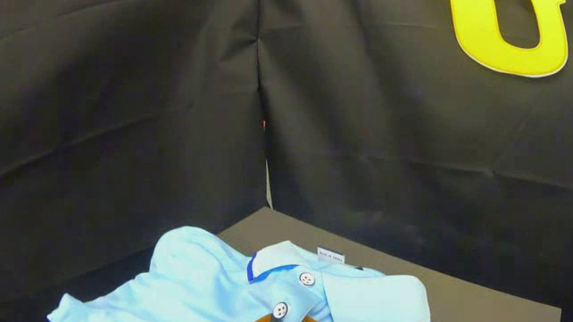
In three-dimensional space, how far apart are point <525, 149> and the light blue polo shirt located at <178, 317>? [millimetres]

723 mm

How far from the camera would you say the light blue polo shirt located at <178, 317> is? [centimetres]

17.3 cm

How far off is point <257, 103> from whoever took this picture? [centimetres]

73.5 cm

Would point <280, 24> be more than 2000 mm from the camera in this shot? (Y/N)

N

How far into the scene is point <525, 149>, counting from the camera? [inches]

19.7 in

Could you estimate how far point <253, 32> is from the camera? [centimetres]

69.7 cm

